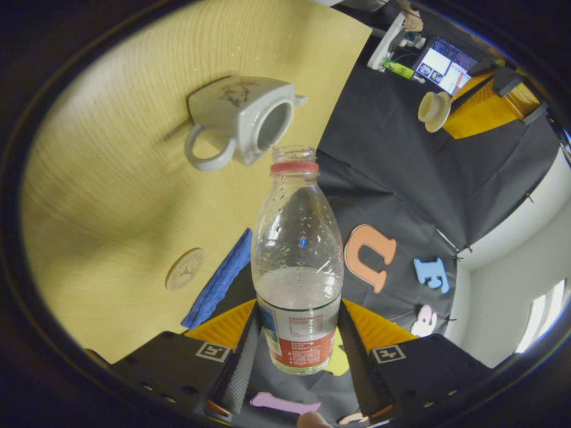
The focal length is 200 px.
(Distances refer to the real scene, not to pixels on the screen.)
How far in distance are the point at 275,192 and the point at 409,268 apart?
1147 millimetres

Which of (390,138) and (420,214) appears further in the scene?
(420,214)

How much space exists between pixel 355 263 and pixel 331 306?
0.793 m

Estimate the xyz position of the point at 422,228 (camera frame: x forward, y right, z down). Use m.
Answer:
(1.093, 0.961, 0.112)

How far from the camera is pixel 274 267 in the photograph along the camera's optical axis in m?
0.101

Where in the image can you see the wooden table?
(118, 196)

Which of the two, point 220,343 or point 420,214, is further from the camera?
point 420,214

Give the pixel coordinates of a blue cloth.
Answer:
(217,280)

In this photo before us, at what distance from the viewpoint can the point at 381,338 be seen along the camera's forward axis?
71 millimetres

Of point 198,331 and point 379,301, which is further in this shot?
point 379,301

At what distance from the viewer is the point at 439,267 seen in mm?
1012

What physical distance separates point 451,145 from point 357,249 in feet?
3.180

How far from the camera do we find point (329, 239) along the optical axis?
102mm

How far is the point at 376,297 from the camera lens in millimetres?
756

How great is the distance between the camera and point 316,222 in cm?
10.2

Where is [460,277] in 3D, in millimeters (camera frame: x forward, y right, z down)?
(1069, 1556, 652)

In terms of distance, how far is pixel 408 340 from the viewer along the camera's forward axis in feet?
0.192

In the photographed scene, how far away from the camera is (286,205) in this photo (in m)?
0.105

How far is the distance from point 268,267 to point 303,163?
70 millimetres
